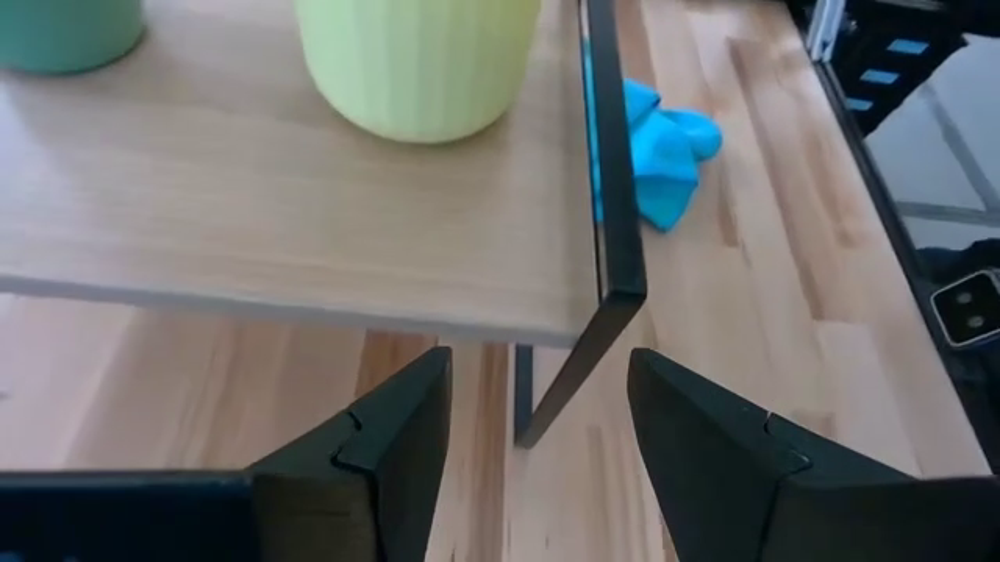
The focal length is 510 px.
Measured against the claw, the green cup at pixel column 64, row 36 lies left.
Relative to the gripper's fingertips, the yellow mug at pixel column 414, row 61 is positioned 3.8 centimeters left, 6.7 centimeters up and 7.5 centimeters forward.
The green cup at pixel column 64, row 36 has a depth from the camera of 17.4 centimeters.
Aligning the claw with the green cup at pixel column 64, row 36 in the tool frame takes 16.2 centimeters left and 7.7 centimeters up.
